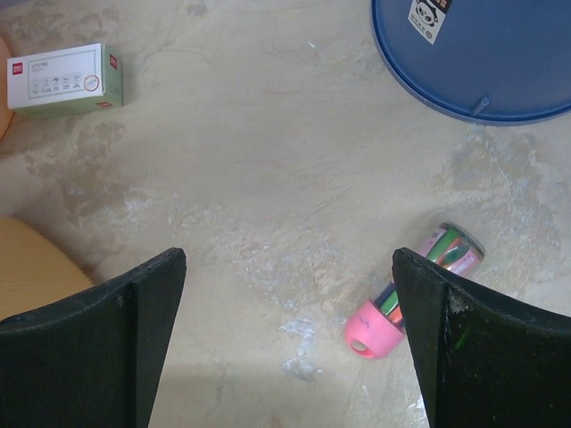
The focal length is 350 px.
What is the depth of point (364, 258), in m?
0.326
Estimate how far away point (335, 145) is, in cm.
34.0
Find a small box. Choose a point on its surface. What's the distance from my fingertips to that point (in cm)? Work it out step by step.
Where the fingertips would meet: pixel (288, 256), depth: about 15.0 cm
Small box: pixel (62, 79), depth: about 35.4 cm
Forward = object depth - fingertip depth = 35.4 - 15.0 = 20.4 cm
Right of the fingertips: about -23.3 cm
Down from the fingertips: about -15.8 cm
Distance = sqrt(forward^2 + right^2 + down^2) = sqrt(20.4^2 + (-23.3)^2 + (-15.8)^2) = 34.8 cm
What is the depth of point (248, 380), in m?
0.333
